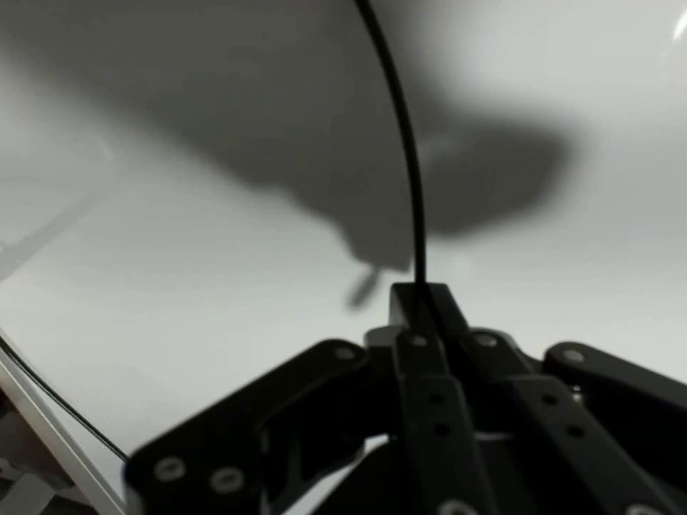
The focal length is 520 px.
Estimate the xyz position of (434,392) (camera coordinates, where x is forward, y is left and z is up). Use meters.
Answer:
(0.099, -0.017, -0.025)

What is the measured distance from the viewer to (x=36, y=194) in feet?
0.77

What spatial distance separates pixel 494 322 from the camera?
0.666 ft

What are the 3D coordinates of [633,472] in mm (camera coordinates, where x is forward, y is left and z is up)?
(77, -42, -31)

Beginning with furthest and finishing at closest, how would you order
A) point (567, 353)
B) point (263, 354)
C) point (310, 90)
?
point (263, 354), point (310, 90), point (567, 353)

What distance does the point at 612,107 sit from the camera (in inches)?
5.75

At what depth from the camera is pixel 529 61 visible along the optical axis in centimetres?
14.5

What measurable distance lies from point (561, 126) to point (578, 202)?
0.03m

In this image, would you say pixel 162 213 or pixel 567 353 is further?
pixel 162 213

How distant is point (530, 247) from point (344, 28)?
9.3cm

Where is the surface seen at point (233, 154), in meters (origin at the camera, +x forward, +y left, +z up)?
(0.191, 0.040, 0.038)

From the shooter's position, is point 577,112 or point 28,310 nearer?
point 577,112

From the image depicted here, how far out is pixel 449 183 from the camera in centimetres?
17.4

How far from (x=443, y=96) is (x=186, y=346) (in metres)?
0.18

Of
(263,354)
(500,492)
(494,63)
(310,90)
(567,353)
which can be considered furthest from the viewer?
(263,354)

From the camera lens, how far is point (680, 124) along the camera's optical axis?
14.4 centimetres

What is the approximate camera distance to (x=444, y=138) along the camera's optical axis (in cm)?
16.5

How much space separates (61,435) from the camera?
366 millimetres

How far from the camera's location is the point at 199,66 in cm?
17.4

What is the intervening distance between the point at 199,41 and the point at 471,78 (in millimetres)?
87

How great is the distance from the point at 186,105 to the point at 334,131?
0.180ft

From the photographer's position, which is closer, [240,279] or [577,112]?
[577,112]

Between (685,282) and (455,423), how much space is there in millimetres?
122
